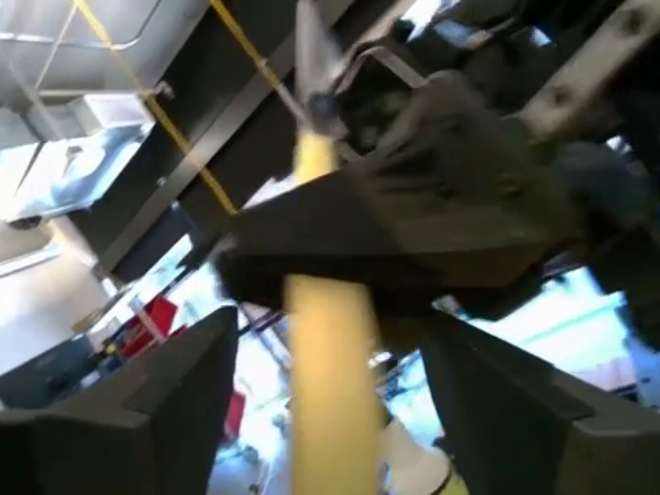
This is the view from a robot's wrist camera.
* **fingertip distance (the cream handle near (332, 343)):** 2.0 centimetres
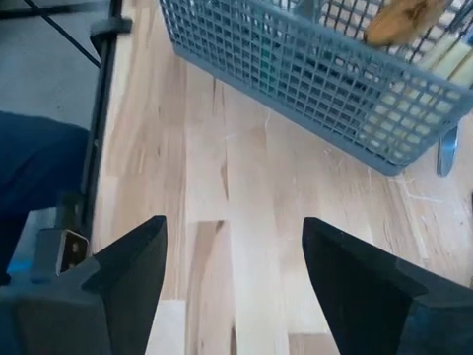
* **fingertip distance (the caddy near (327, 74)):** 20.8 centimetres
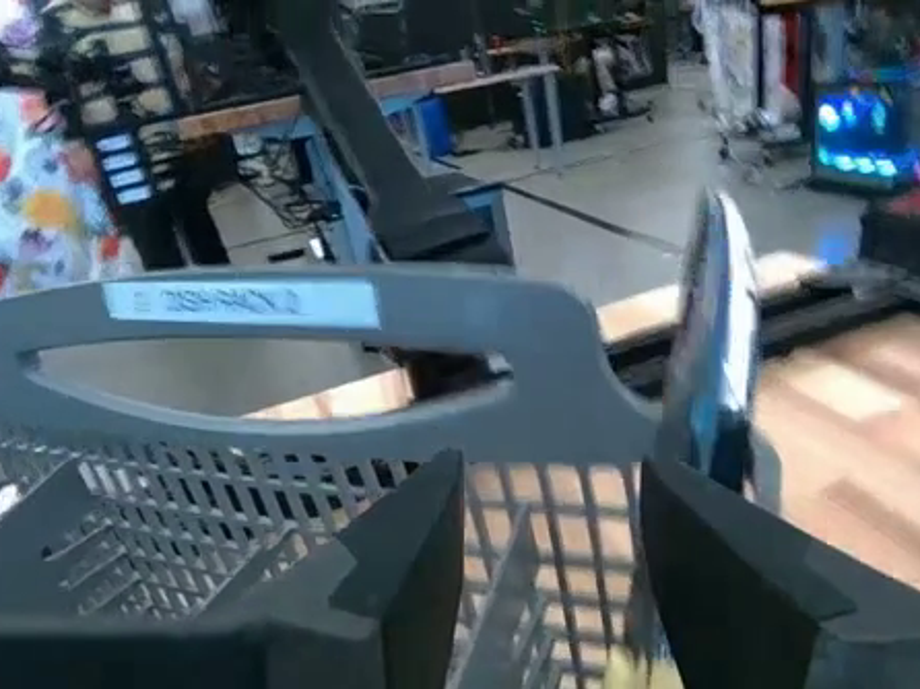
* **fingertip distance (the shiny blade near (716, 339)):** 4.5 centimetres
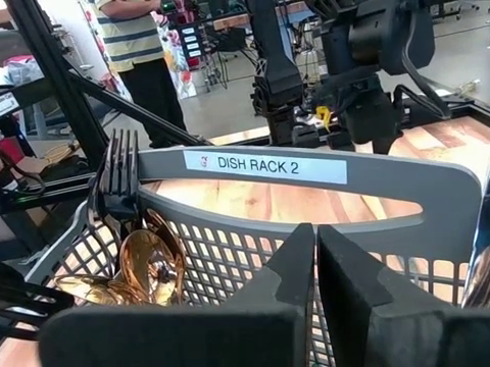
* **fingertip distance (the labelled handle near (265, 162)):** 6.8 centimetres
